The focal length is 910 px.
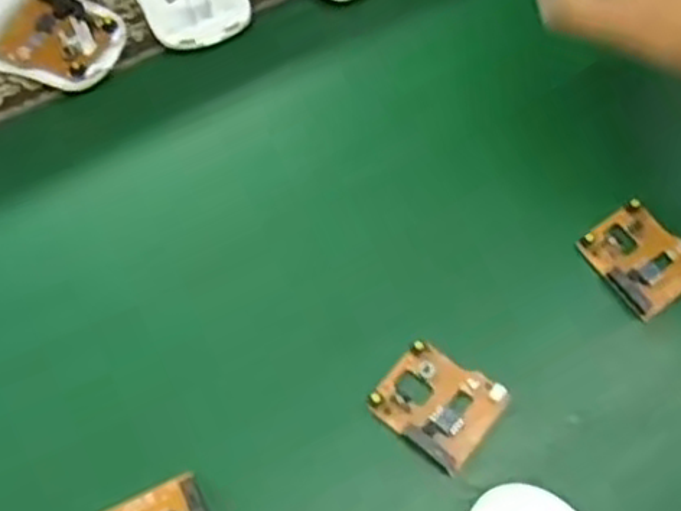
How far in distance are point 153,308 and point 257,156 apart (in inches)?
6.05

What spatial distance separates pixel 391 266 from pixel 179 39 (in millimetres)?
386

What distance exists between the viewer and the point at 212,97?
75.3 centimetres

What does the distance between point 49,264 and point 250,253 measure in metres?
0.166

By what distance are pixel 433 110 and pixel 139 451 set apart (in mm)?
375

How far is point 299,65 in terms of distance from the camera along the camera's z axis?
759 mm

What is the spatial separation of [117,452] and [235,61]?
33.1cm

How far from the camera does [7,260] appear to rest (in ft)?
2.294

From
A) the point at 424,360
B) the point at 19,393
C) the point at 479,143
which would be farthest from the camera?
the point at 479,143

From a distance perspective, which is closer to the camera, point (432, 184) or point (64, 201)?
point (64, 201)

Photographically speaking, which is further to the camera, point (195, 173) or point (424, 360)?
point (195, 173)

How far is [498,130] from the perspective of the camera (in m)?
0.773

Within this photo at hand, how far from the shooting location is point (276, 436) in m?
0.817

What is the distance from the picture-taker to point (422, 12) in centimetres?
73.7

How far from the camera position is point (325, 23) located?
2.435 feet

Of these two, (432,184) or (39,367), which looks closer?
(39,367)

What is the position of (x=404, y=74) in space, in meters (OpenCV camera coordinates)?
(0.055, -0.154, 0.766)

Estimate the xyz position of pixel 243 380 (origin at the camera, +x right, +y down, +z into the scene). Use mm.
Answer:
(-84, 109, 809)

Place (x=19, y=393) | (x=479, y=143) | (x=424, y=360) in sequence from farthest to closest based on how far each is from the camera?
1. (x=479, y=143)
2. (x=19, y=393)
3. (x=424, y=360)

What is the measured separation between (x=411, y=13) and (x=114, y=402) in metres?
0.398

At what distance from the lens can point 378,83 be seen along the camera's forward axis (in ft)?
2.526

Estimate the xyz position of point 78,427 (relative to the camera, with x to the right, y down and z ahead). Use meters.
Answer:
(-0.205, 0.135, 0.740)

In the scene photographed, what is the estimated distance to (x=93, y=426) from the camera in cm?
74.9
